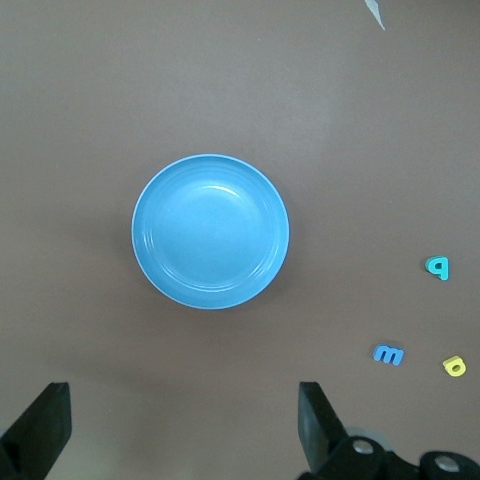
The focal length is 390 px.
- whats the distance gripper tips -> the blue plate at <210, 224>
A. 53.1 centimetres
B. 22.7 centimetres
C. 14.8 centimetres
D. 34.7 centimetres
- D.
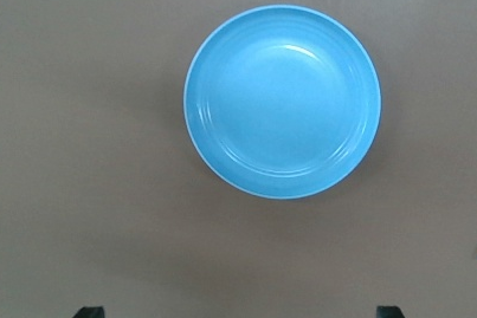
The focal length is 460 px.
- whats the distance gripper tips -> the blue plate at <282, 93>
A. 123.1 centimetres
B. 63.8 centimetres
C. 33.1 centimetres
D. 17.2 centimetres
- C.
